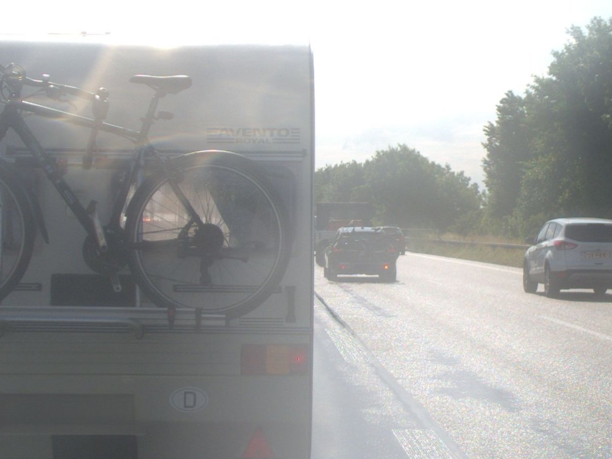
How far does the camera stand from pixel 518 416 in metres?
13.5

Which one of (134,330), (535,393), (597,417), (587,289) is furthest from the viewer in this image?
(587,289)

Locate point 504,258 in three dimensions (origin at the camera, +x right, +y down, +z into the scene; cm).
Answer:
(820, 121, 7010)

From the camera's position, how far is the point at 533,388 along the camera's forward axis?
1581cm

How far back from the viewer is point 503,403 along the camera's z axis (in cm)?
1428

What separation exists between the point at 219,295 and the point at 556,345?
47.0 ft

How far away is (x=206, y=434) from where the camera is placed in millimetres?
7352

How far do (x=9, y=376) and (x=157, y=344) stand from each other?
2.15 ft

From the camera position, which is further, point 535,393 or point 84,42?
point 535,393

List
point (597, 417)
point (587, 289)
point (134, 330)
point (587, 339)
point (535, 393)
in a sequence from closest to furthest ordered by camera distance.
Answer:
point (134, 330) < point (597, 417) < point (535, 393) < point (587, 339) < point (587, 289)

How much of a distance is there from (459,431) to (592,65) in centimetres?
5792

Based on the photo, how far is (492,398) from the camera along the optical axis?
1455 centimetres

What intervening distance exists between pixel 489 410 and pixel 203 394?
23.1 feet

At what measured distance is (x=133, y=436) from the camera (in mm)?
7552

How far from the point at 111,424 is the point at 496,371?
10293 mm

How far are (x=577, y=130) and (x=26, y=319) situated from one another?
6192 centimetres

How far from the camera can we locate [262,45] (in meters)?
7.79

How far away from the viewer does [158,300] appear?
263 inches

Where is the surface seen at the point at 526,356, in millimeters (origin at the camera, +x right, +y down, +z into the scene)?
(2525, 1443, 19527)

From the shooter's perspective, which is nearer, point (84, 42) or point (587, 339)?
point (84, 42)

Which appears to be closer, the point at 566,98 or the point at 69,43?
the point at 69,43

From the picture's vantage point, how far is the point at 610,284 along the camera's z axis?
112ft

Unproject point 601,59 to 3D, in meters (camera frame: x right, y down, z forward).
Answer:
(10.41, -5.94, 59.97)
